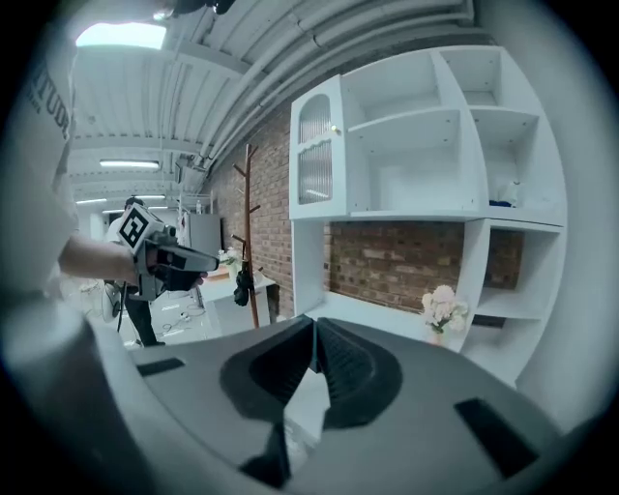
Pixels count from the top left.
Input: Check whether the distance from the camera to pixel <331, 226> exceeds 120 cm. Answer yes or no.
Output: no
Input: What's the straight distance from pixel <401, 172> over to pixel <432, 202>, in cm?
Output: 18.7 cm
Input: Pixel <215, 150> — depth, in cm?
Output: 181.7 cm
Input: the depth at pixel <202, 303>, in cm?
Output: 186.5 cm
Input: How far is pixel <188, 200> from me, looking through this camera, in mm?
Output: 2281 mm
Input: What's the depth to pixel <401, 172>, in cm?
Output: 54.9 cm
